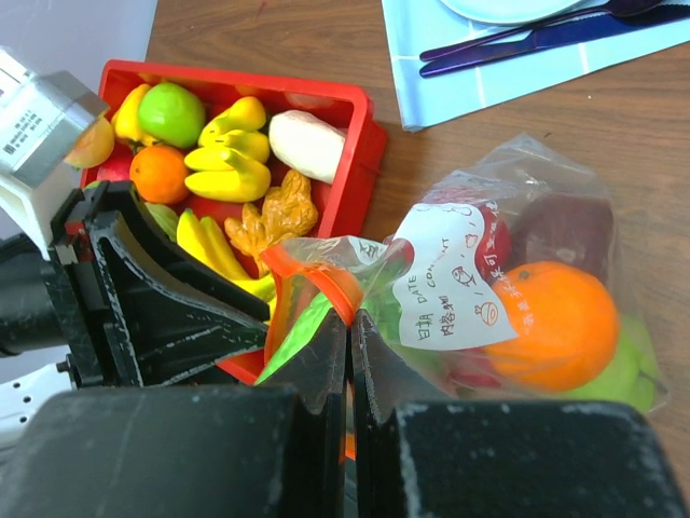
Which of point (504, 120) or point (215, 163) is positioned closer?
point (504, 120)

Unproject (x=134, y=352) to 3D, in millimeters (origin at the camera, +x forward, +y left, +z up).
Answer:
(219, 114, -45)

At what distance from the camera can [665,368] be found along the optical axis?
304 millimetres

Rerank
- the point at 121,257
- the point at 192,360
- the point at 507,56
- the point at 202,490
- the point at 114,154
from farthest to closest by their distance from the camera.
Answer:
the point at 114,154 > the point at 507,56 > the point at 192,360 > the point at 121,257 > the point at 202,490

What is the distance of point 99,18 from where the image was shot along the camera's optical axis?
2.007 ft

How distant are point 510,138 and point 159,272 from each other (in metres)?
0.301

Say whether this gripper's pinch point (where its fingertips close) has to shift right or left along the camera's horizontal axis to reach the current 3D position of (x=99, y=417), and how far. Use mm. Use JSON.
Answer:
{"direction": "left", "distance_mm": 18}

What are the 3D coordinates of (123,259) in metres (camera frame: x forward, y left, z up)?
(0.197, 0.108, 0.003)

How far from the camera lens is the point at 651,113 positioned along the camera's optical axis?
1.030 feet

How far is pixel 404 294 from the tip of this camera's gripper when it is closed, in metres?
0.042

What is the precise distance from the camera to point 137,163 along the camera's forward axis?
20.61 inches

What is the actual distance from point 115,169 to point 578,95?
539 millimetres

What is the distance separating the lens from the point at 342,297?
136 millimetres

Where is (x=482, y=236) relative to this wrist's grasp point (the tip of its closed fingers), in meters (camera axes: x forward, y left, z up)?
(0.070, -0.068, 0.033)

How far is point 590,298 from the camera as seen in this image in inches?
9.19

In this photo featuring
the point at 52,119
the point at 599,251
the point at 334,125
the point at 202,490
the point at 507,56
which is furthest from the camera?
the point at 334,125

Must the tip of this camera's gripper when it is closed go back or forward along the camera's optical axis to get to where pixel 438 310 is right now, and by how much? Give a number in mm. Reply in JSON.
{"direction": "forward", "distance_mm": 40}

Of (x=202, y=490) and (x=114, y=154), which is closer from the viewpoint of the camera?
(x=202, y=490)

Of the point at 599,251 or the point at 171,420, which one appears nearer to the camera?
the point at 171,420

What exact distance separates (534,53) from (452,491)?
0.408 meters

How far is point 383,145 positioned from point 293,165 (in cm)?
9.3

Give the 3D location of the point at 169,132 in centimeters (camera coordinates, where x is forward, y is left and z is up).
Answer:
(51.6, 22.5, 16.3)

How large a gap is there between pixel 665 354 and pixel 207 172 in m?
0.483

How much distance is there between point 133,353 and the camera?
219 millimetres

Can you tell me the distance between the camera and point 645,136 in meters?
0.316

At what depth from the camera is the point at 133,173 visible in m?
0.527

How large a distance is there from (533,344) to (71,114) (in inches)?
9.09
